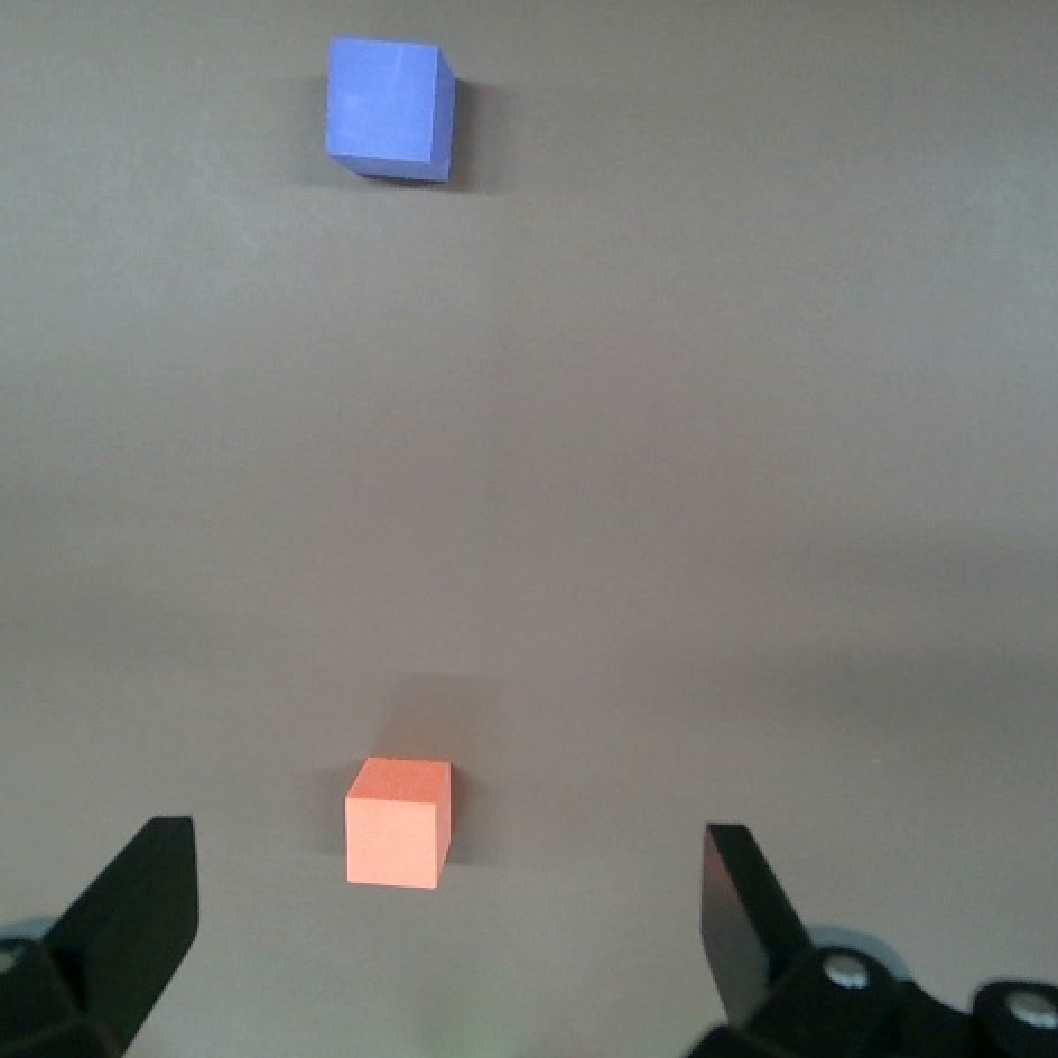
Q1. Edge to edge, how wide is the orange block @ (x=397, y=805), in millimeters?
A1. 68 mm

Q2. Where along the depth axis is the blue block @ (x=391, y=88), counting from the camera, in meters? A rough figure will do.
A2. 0.47 m

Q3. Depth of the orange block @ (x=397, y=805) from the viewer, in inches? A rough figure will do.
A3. 22 in

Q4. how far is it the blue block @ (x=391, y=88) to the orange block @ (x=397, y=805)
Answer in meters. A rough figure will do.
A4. 0.43 m

